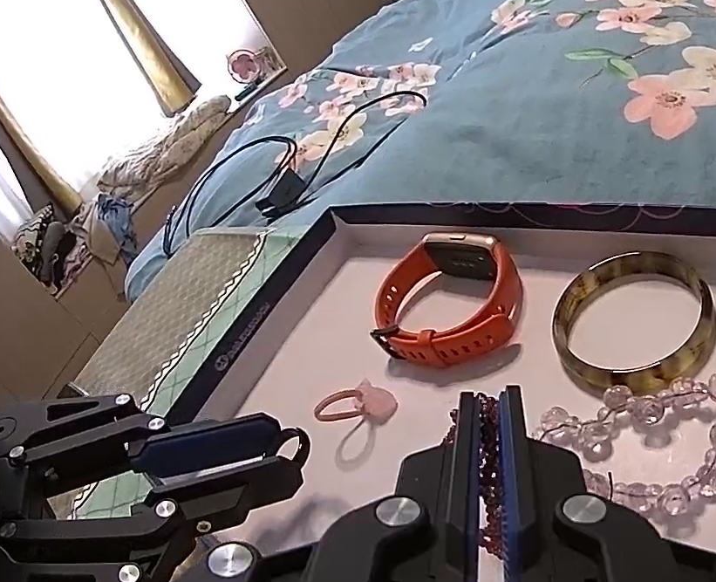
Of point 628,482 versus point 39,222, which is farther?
point 39,222

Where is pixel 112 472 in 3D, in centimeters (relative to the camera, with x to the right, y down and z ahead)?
(-10.4, 7.2, 19.6)

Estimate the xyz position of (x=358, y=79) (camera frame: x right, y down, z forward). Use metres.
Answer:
(-0.011, -0.406, 0.986)

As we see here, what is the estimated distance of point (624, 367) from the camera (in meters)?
0.17

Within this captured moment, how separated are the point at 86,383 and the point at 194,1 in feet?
7.84

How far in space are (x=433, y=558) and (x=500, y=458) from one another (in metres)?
0.04

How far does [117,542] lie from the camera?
14.2 centimetres

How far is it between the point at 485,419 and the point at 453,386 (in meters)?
0.10

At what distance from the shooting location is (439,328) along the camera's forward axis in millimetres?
243

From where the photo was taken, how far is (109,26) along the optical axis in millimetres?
2147

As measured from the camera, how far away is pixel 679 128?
1.087 ft

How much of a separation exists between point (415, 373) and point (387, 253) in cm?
9.5

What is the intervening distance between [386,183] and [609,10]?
1.054ft

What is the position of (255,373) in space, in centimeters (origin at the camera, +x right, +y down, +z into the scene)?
(-5.9, 4.5, 29.6)

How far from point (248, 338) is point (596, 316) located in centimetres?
18.4

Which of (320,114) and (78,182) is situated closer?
(320,114)

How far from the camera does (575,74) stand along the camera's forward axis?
43.0 cm

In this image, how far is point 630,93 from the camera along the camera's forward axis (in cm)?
37.7

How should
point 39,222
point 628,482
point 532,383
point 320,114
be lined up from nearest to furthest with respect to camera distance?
point 628,482 → point 532,383 → point 320,114 → point 39,222

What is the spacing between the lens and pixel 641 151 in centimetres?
34.6

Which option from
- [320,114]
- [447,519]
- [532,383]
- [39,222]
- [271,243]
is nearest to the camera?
[447,519]

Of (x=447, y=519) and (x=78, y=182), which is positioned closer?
(x=447, y=519)

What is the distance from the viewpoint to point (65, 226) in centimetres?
197.4
